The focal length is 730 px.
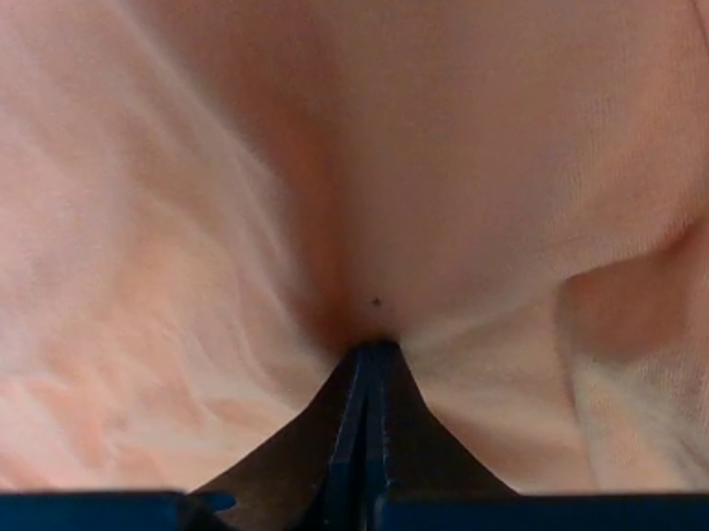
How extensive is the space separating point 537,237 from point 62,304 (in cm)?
10.9

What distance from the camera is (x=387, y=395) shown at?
0.368 ft

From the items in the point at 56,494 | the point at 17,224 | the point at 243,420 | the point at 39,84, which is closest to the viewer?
the point at 56,494

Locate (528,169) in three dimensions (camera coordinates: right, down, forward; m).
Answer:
(0.026, -0.014, 0.107)

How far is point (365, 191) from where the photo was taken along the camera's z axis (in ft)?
0.398

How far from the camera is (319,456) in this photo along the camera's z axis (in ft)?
0.291

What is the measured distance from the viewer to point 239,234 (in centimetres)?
13.7

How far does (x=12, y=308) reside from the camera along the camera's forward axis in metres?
0.174

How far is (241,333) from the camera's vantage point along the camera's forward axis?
155mm

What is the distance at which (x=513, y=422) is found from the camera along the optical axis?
146mm

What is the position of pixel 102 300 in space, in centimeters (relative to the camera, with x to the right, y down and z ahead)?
(-5.5, 0.8, 16.4)

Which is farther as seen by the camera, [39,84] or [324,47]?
[39,84]

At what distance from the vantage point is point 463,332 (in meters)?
0.134

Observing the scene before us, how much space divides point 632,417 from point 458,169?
0.058m

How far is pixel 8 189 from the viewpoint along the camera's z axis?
148 mm

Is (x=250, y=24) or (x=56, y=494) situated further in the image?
(x=250, y=24)

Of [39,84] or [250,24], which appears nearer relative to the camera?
[250,24]

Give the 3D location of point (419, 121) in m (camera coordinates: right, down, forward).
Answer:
(0.010, -0.022, 0.109)

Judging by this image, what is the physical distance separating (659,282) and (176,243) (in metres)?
0.089

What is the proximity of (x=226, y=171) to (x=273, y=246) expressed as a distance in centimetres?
1.7

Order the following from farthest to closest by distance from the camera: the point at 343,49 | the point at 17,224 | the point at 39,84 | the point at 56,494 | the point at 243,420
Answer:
the point at 243,420
the point at 17,224
the point at 39,84
the point at 343,49
the point at 56,494

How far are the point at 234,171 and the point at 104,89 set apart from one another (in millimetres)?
25
